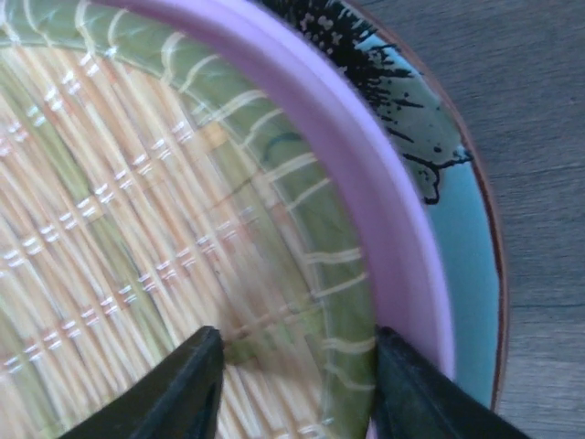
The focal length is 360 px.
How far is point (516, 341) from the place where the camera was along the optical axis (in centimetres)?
10.3

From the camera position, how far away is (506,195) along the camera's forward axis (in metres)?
0.101

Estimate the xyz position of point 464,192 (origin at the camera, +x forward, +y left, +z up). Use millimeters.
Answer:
(87, -42, 7)

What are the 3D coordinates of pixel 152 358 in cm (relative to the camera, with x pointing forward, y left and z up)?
(10.7, 4.2, -4.2)

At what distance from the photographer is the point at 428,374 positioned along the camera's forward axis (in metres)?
0.065

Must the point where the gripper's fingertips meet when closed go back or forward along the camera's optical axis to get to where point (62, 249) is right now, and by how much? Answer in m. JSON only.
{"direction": "forward", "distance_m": 0.018}

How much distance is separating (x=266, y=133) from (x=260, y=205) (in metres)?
0.018

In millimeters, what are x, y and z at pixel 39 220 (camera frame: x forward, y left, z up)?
(114, 81, 0)

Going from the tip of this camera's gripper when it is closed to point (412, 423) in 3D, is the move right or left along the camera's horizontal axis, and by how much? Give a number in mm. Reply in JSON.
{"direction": "right", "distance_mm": 21}

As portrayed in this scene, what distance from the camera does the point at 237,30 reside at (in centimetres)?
9.3

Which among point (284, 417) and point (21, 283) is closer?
point (284, 417)

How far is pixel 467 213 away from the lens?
8.7 centimetres

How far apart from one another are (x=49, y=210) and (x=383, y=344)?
0.354ft

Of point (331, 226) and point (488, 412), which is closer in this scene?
point (488, 412)

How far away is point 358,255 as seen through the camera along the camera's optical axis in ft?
0.275

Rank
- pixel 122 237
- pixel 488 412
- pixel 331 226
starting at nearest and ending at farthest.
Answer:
1. pixel 488 412
2. pixel 331 226
3. pixel 122 237

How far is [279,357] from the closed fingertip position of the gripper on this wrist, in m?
0.005

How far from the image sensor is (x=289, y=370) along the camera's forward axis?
0.095 m

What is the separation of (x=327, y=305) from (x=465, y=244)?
1.45 inches

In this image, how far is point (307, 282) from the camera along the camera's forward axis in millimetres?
90

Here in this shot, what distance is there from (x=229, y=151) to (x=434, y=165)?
0.170ft

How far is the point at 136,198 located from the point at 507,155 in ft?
0.355

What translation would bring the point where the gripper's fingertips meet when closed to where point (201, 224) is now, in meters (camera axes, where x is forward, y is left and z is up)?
(0.005, 0.027, 0.033)

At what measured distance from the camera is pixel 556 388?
0.101m

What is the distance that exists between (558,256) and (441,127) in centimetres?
5.1

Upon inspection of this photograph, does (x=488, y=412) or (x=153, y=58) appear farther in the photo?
(x=153, y=58)

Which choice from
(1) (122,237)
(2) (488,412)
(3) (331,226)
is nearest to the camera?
(2) (488,412)
